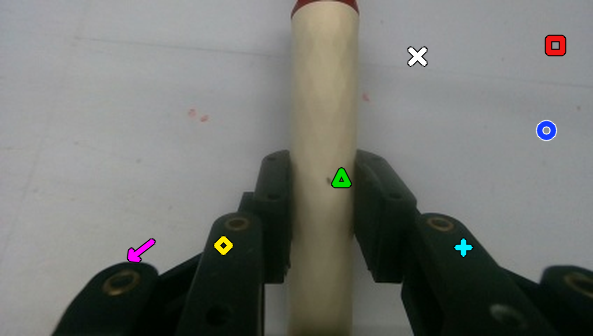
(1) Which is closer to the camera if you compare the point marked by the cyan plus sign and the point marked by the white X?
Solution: Closer: the point marked by the cyan plus sign
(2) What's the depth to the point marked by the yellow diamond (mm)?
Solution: I'd estimate 65 millimeters.
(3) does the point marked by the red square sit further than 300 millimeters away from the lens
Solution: No.
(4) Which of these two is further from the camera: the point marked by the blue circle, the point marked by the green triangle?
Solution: The point marked by the blue circle, by depth.
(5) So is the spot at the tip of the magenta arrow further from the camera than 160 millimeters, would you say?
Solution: No.
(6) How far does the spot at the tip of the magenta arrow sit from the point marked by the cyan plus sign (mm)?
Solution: About 115 millimeters, straight-line.
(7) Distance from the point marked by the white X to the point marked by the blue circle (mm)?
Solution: Around 66 millimeters, point to point.
